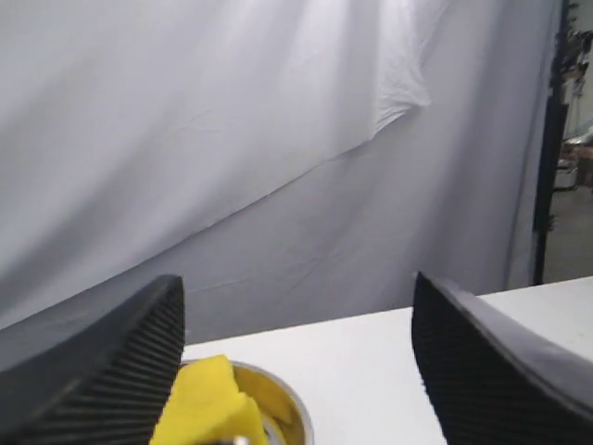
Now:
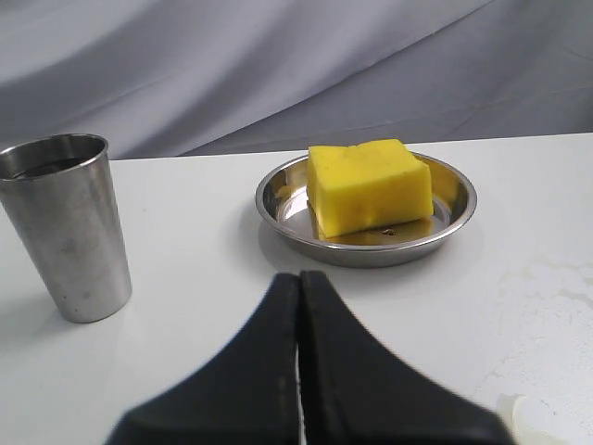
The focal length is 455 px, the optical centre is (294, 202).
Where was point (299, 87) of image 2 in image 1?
[132, 250]
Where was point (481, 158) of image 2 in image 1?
[320, 349]
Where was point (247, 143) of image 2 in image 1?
[67, 316]
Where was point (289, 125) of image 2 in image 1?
[120, 291]
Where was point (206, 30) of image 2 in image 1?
[13, 195]
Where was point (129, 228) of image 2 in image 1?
out of view
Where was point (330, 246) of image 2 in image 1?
out of view
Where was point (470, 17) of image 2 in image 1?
[301, 180]
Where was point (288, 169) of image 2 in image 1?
hidden
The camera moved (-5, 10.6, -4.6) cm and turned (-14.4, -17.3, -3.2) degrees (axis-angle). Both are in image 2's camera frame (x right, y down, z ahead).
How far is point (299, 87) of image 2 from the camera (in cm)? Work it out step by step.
Match in image 1: (132, 250)
Lens distortion: small
Without the rotation = (132, 250) rotated by (14.4, 17.3, 3.2) degrees = (277, 130)
Shift in y = 130 - 87 = 43 px
Pixels from centre = 130 - 202 = -72 px
Depth = (focal length · move down - pixels from centre · move ahead) / shift = (455 · 10.6 - (-72) · (-4.6)) / 43 = (4823 - 331.2) / 43 = 4491.8 / 43 = 104.5 cm
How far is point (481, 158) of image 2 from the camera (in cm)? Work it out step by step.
Match in image 1: (320, 349)
Lens distortion: small
Without the rotation = (320, 349) rotated by (14.4, 17.3, 3.2) degrees = (455, 239)
Shift in y = 239 - 158 = 81 px
Pixels from centre = 239 - 202 = 37 px
Depth = (focal length · move down - pixels from centre · move ahead) / shift = (455 · 10.6 - 37 · (-4.6)) / 81 = (4823 - (-170.2)) / 81 = 4993.2 / 81 = 61.6 cm
